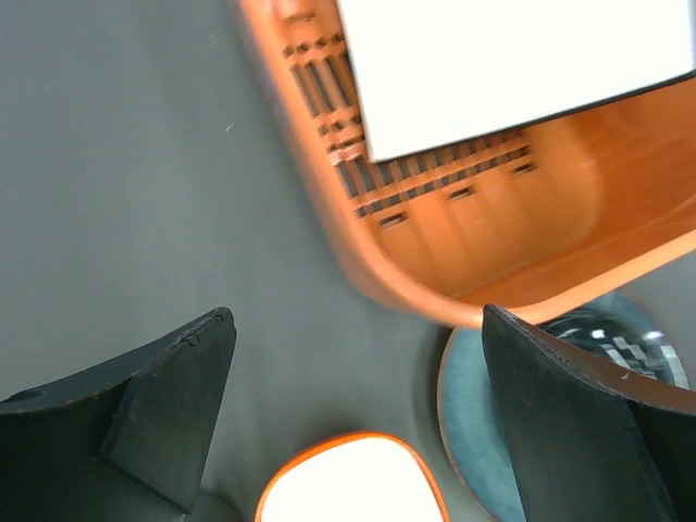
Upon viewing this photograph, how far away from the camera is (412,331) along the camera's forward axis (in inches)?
13.64

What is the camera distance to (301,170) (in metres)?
0.360

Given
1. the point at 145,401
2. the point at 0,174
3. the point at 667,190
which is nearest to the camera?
the point at 145,401

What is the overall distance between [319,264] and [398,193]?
8.8 cm

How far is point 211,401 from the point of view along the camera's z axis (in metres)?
0.126

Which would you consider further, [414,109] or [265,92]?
[265,92]

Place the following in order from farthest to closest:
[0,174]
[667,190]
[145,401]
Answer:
[0,174] > [667,190] > [145,401]

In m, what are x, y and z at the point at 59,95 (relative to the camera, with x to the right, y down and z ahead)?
(-0.241, -0.136, 0.344)

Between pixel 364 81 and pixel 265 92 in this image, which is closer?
pixel 364 81

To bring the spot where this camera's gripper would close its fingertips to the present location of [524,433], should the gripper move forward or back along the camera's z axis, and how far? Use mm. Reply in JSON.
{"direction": "back", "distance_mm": 40}

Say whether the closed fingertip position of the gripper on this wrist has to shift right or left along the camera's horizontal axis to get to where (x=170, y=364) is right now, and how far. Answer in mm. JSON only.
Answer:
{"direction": "left", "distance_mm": 44}

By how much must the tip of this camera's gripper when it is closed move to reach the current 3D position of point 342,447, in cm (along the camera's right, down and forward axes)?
(-0.8, 9.3, 10.7)

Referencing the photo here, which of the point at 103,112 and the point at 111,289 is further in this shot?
the point at 103,112

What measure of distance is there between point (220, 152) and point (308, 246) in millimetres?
108

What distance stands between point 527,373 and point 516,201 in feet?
0.927

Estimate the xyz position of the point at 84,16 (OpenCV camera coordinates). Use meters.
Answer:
(-0.231, -0.210, 0.360)

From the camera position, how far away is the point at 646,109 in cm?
31.8

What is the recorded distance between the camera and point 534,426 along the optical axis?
0.341 ft

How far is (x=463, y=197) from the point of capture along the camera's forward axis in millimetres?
357

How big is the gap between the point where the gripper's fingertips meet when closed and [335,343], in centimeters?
19.3

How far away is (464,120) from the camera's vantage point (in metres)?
0.319

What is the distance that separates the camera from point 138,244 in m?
0.330

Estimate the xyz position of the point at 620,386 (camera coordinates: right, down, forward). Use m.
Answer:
(0.050, 0.023, 0.078)

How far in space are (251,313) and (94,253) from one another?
12.9cm

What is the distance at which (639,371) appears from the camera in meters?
0.343

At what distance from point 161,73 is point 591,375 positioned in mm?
393

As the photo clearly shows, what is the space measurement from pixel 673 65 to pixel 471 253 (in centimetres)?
18.2
